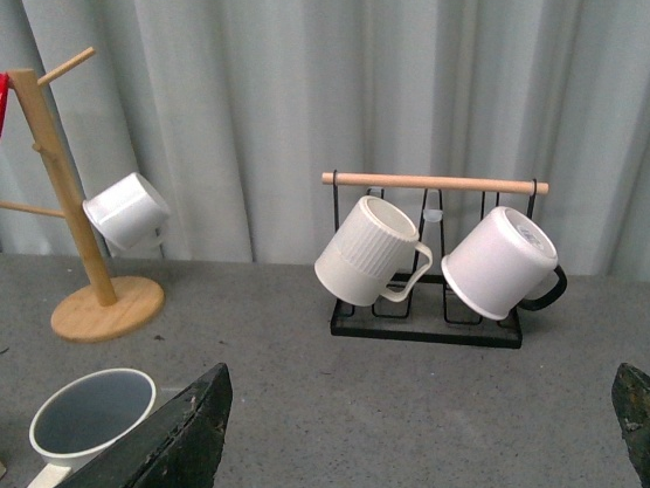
<question>Which way is the mug near (357, 266) from the fingertips, left or right, and how far?</question>
<answer>The side offset from the fingertips to the mug near (357, 266) works out to 2.8 cm left.</answer>
